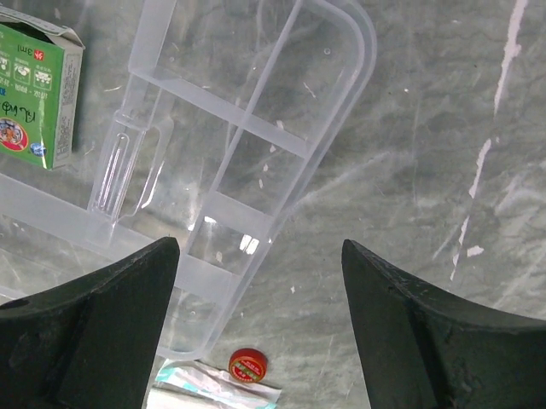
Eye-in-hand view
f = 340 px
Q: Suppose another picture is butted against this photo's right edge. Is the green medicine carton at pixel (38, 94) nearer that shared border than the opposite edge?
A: No
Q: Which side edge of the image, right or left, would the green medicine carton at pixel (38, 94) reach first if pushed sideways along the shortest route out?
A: Left
